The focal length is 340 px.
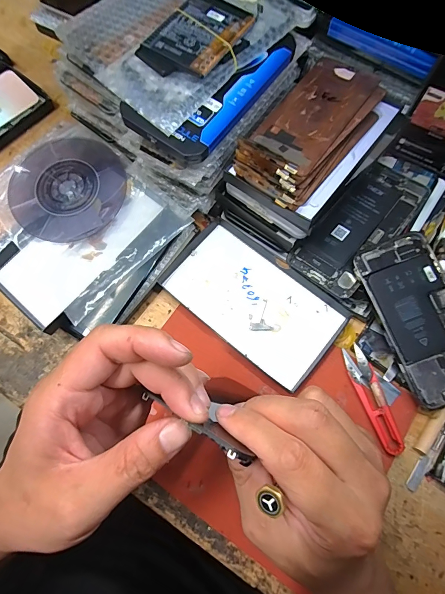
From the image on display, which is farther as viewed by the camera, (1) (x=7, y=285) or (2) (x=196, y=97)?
(1) (x=7, y=285)

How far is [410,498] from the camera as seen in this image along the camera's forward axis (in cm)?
30.9

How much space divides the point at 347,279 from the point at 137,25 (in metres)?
0.308

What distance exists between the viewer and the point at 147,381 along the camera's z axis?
174mm

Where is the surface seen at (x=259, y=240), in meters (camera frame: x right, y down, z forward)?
(0.041, -0.061, 0.377)

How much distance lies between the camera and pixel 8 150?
1.387 feet

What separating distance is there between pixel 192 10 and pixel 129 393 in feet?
1.040

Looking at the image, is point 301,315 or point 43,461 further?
point 301,315

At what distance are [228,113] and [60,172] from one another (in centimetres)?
19.4

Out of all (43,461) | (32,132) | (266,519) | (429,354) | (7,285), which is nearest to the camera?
(43,461)

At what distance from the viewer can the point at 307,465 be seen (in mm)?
161

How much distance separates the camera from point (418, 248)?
1.120ft

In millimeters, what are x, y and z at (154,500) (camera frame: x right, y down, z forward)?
(-62, 185, 306)

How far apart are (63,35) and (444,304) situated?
0.426m

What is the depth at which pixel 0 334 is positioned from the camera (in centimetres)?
35.5

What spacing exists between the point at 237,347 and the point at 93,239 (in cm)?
18.7

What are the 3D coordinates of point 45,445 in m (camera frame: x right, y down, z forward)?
(-0.086, 0.072, 0.164)

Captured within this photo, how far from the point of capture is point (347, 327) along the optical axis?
1.189ft

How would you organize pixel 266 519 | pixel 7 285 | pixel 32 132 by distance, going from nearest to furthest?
pixel 266 519 < pixel 7 285 < pixel 32 132

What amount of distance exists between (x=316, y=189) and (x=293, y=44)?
5.21 inches

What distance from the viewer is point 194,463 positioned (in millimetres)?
311

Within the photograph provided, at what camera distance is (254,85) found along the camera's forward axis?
30.4 cm

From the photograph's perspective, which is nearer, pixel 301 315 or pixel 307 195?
pixel 307 195
